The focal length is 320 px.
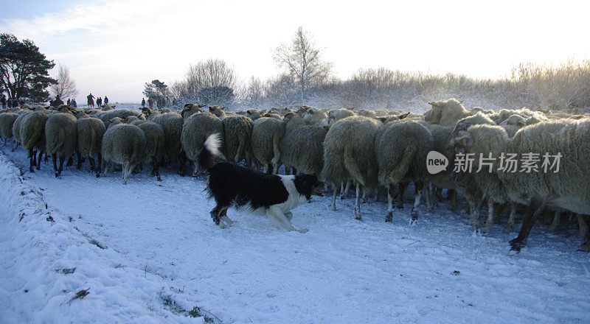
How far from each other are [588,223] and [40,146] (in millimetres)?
14230

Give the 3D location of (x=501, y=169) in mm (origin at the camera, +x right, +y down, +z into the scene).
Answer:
(3402, 128, 5223)

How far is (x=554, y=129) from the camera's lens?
4758 millimetres

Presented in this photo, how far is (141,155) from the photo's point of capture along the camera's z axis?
9.41m

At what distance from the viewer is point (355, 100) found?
2906 cm

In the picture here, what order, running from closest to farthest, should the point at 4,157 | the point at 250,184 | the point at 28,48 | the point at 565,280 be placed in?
the point at 565,280 → the point at 250,184 → the point at 4,157 → the point at 28,48

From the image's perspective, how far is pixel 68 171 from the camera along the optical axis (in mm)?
10430

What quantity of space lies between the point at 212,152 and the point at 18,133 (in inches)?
441

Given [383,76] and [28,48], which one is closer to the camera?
[383,76]

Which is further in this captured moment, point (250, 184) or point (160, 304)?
point (250, 184)

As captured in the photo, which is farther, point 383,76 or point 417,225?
point 383,76

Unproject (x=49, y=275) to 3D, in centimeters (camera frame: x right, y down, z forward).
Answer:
(-247, 114, 318)

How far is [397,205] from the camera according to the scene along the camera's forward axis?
7754mm

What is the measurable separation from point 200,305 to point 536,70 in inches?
991

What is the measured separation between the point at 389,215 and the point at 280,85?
35340 mm

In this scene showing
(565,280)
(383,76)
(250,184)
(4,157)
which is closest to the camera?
(565,280)

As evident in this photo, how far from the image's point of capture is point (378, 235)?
5660mm

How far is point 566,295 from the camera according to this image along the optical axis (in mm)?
3693

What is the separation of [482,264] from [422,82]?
2630 centimetres

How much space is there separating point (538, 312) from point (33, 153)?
1416 centimetres

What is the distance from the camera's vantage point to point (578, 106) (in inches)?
685

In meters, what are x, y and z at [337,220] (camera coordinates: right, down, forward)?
(0.87, 1.20, 6.49)

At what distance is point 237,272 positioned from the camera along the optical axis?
163 inches
